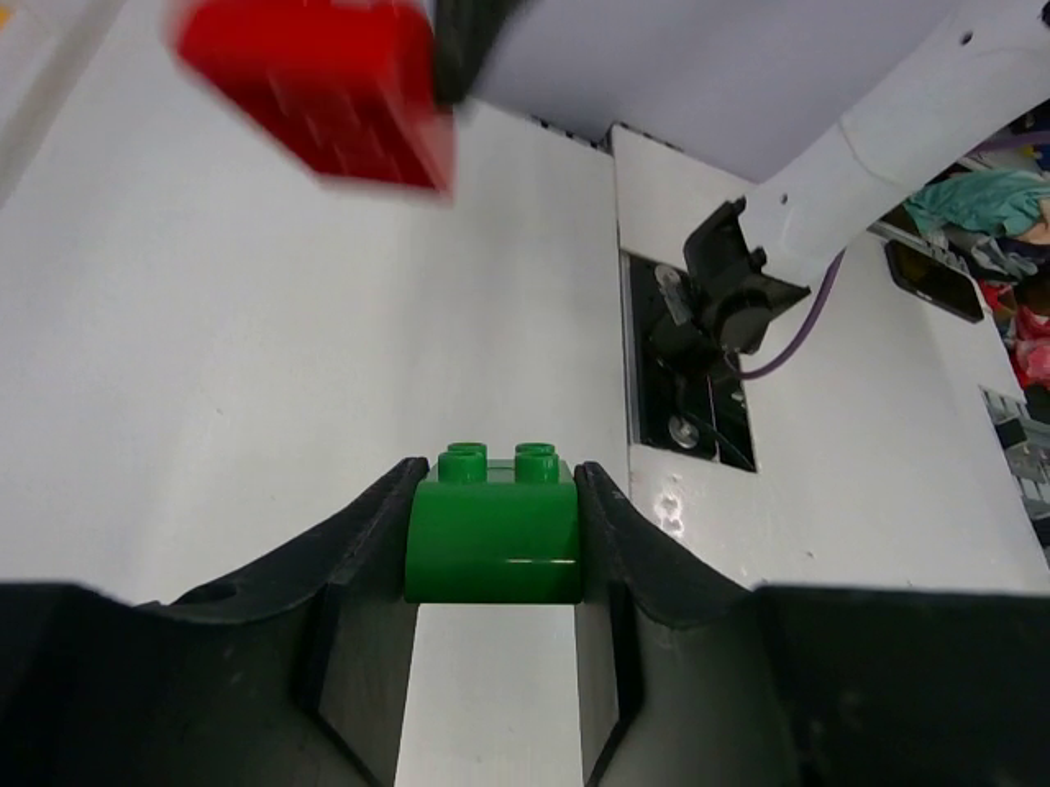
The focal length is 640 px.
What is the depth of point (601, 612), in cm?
8.6
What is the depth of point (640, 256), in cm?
60.9
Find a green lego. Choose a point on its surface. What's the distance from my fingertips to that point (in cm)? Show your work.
Where the fingertips would meet: at (494, 476), depth ~ 14.9 cm
Green lego: at (494, 533), depth ~ 11.5 cm
Forward = object depth - fingertip depth = 11.5 - 14.9 = -3.4 cm
Right of the fingertips ~ 0.1 cm
Down from the fingertips ~ 0.6 cm
Total distance = sqrt(forward**2 + right**2 + down**2) = sqrt((-3.4)**2 + 0.1**2 + 0.6**2) = 3.5 cm
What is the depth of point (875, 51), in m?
0.63
